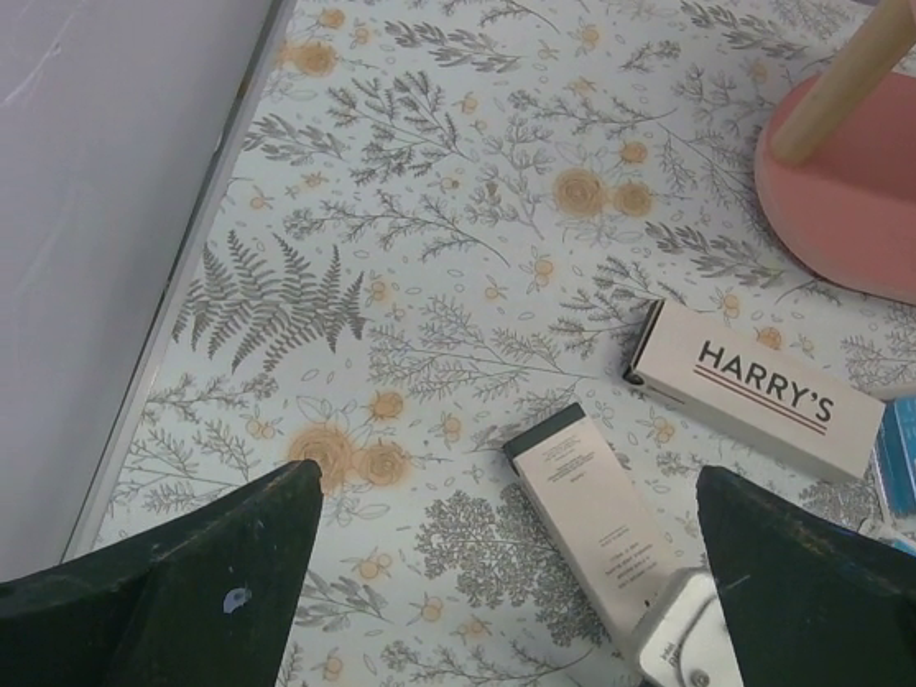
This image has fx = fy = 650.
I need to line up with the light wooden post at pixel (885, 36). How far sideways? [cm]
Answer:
right 20.2
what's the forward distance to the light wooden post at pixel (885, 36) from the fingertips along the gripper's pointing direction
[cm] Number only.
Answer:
29.4
